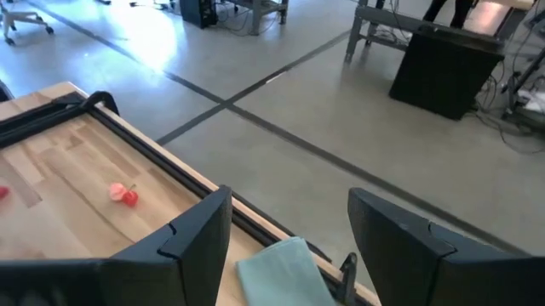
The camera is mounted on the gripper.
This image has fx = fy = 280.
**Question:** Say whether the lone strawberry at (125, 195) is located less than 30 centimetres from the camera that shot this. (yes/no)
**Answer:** no

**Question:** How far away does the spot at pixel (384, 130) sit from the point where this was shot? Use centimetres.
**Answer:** 207.8 centimetres

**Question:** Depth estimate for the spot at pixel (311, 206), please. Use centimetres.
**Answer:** 155.7 centimetres

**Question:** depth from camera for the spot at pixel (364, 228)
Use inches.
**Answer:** 3.7 inches

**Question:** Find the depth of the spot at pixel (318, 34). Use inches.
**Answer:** 133.4 inches

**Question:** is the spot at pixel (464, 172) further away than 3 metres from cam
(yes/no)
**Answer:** no

